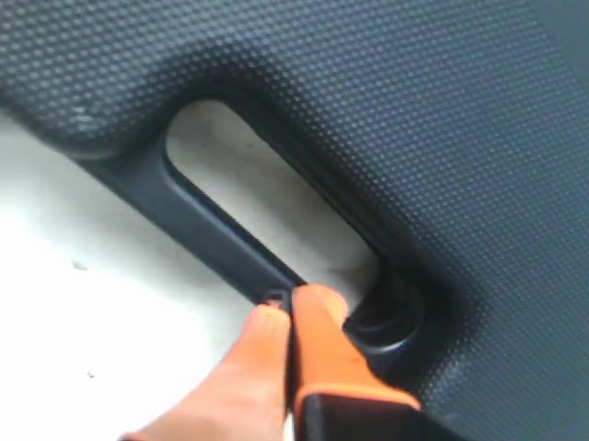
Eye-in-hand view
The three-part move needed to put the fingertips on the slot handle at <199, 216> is 0.023 m left, 0.028 m up and 0.005 m forward.
